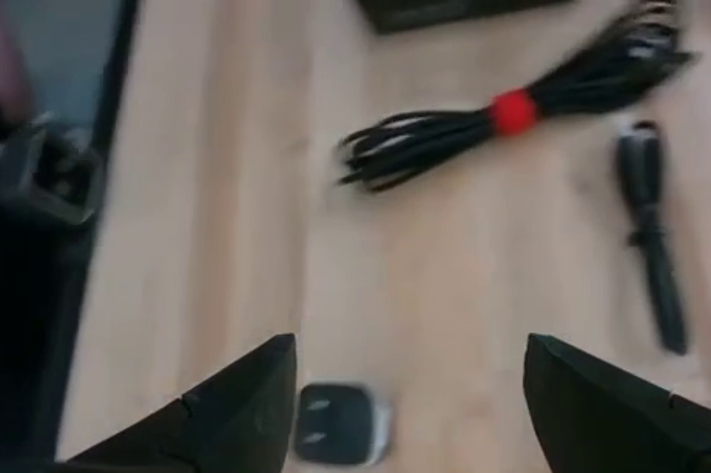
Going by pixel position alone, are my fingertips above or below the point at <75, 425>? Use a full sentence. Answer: In the picture, the fingertips are above the point at <75, 425>.
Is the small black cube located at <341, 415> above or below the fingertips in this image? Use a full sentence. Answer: In the image, the small black cube located at <341, 415> is below the fingertips.
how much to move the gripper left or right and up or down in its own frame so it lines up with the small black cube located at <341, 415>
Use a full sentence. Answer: The alignment correction needed for the small black cube located at <341, 415> in the tool frame is 2.3 cm to the left and 6.7 cm down.
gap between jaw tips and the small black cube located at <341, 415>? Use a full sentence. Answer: The small black cube located at <341, 415> sits 10.1 cm from the gripper's fingertips.
